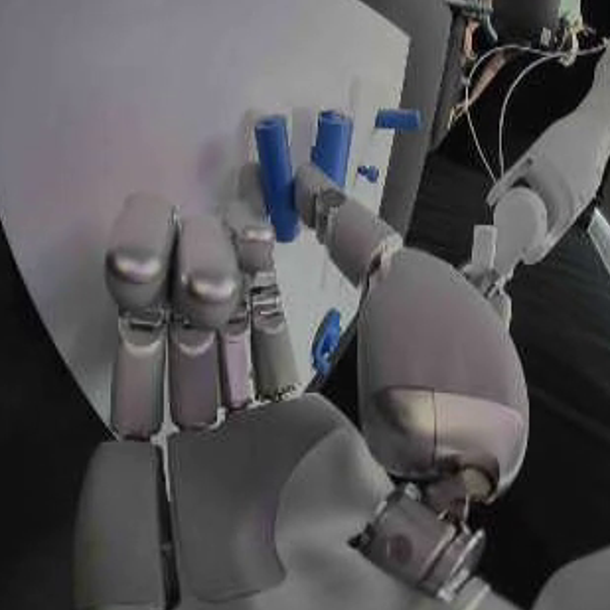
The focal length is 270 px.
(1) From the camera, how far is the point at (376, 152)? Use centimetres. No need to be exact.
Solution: Its depth is about 28 cm.
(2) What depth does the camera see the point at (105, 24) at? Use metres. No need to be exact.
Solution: 0.05 m or so.
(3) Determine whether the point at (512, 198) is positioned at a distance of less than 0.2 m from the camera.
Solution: no
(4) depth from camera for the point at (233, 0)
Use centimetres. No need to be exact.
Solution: Somewhere near 8 cm.
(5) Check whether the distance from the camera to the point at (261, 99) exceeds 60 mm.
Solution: yes
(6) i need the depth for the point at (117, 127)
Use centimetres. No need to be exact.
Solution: 7 cm.
